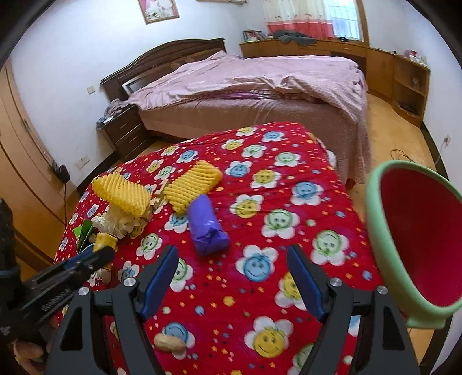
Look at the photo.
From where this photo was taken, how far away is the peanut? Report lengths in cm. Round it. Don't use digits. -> eleven centimetres
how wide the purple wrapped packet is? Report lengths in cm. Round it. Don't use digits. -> three centimetres
